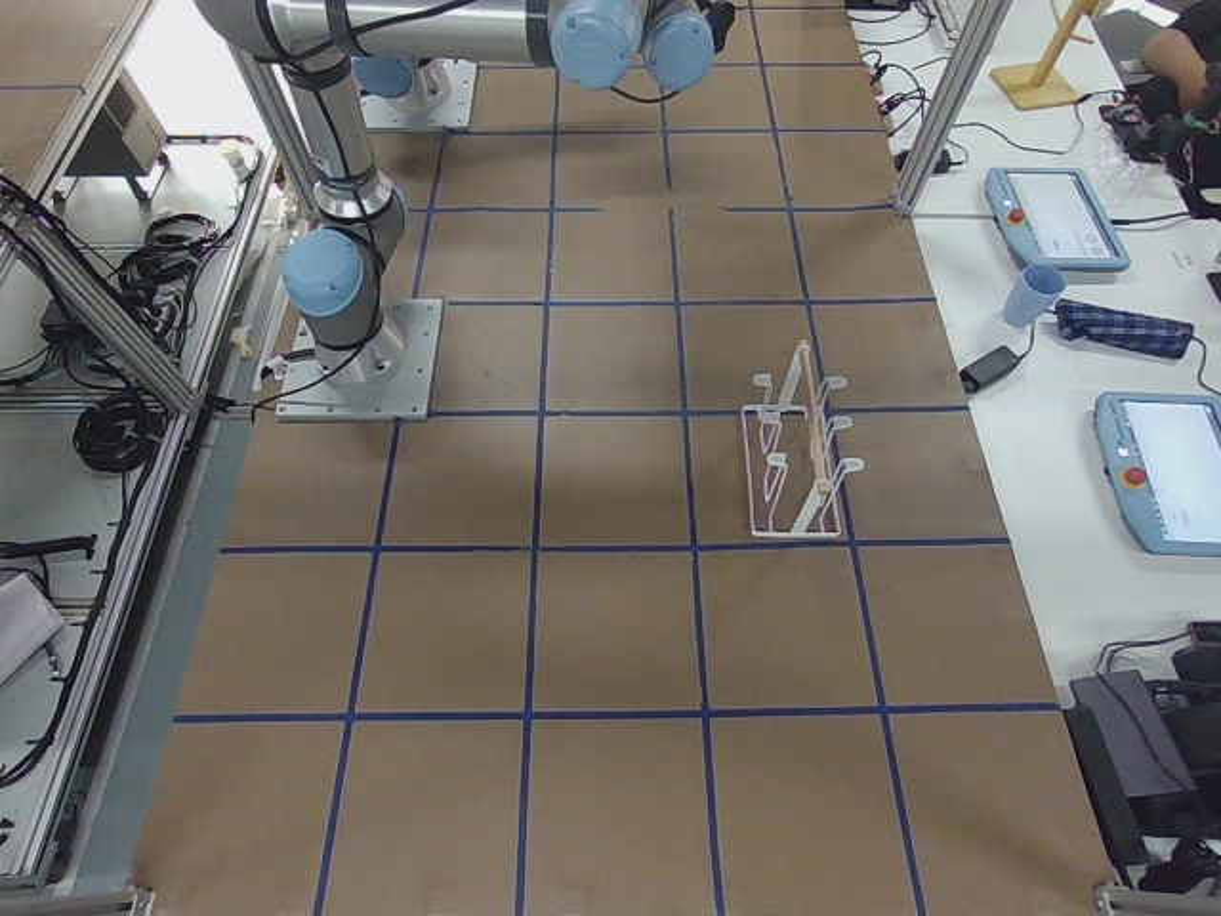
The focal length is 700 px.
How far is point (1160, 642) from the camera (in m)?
1.049
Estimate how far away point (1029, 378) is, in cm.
129.9
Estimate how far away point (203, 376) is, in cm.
202.9
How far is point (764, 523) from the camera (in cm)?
107.6
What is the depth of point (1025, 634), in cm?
99.2
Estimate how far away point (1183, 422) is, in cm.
122.0
